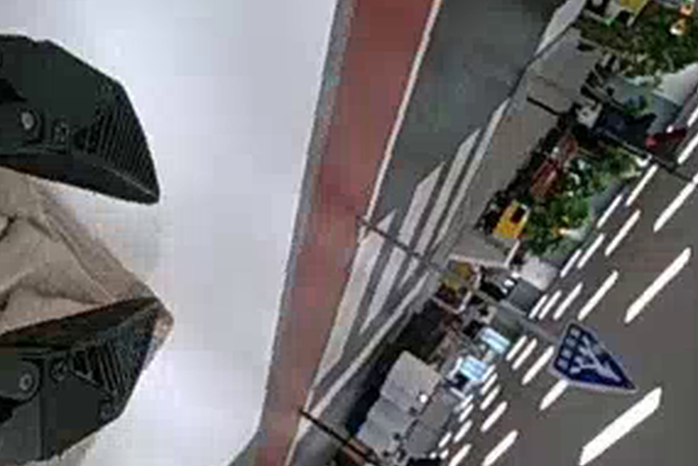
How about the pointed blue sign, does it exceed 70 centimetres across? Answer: no
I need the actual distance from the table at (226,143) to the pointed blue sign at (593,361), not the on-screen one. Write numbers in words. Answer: three hundred twenty-eight centimetres
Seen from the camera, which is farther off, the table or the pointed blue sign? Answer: the pointed blue sign
